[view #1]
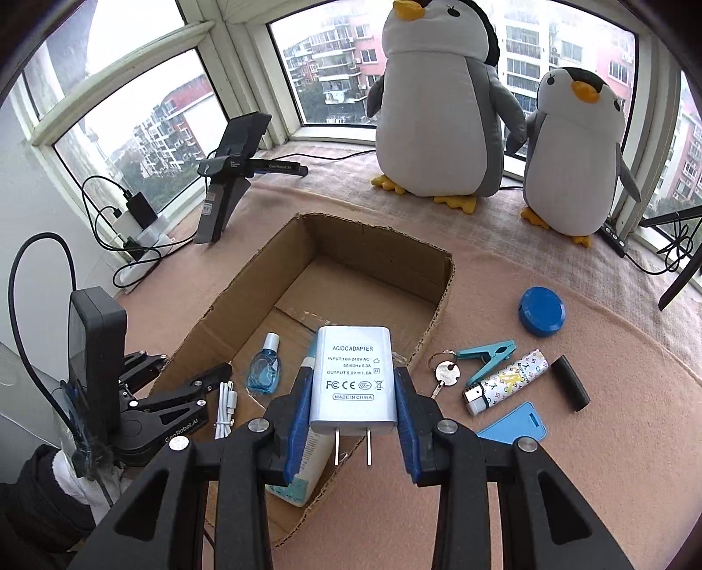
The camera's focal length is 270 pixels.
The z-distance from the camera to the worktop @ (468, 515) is 4.4 cm.
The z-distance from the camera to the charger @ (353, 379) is 11.2 cm.
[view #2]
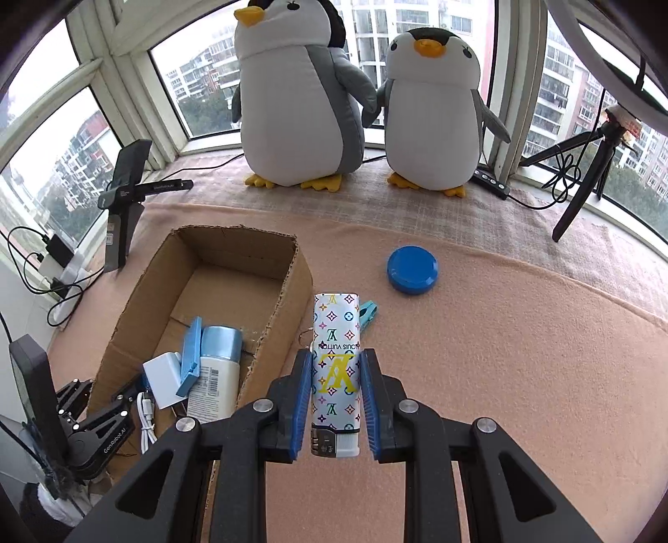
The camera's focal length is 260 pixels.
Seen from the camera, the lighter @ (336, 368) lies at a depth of 11.5 cm.
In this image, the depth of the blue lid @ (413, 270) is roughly 23.4 cm.
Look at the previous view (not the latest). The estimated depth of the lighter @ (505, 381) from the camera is 18.4 cm.
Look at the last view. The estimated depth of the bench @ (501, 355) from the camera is 19.2 cm.
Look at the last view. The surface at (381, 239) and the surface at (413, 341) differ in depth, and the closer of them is the surface at (413, 341).
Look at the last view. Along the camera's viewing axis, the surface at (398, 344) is 21.5 cm out.
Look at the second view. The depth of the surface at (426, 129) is 23.1 cm.
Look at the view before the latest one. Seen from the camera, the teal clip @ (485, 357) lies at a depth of 20.6 cm.
